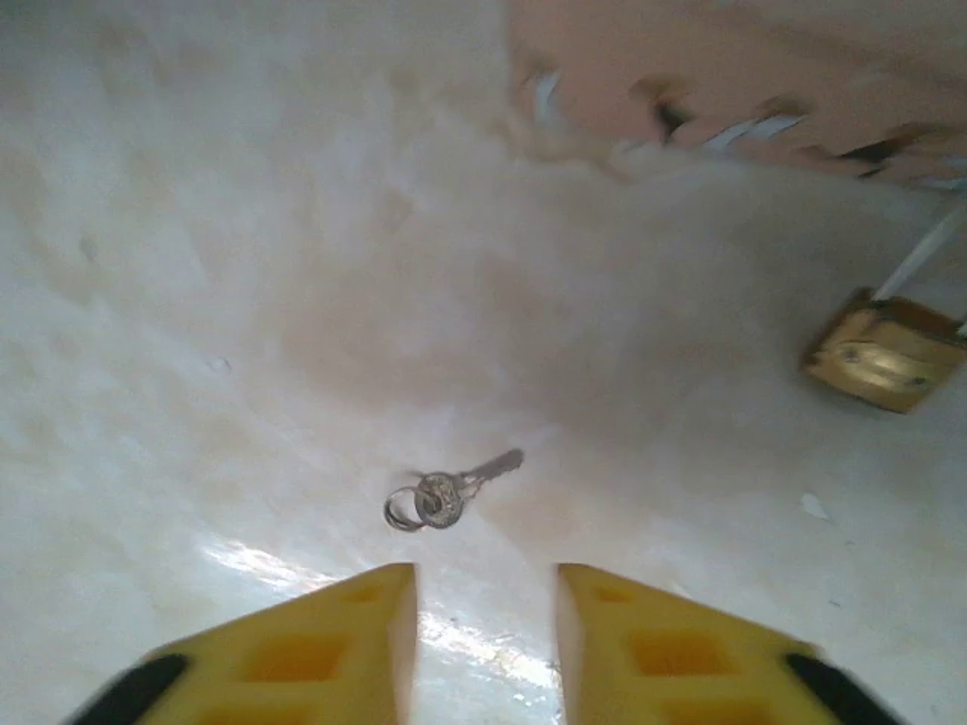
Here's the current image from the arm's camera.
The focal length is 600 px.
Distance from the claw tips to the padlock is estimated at 12 cm.
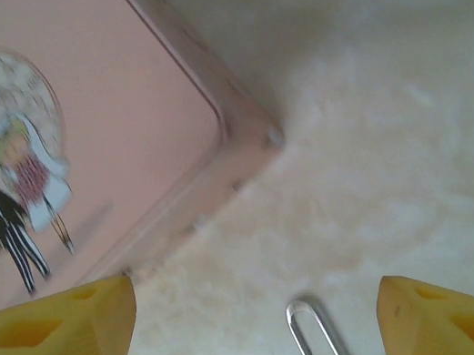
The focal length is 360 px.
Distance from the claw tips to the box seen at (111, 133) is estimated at 12 cm.
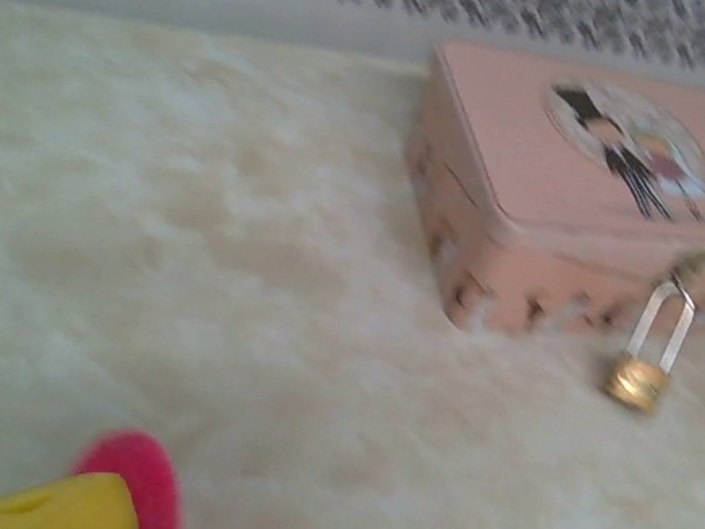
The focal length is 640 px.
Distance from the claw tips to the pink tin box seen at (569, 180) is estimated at 28 cm.
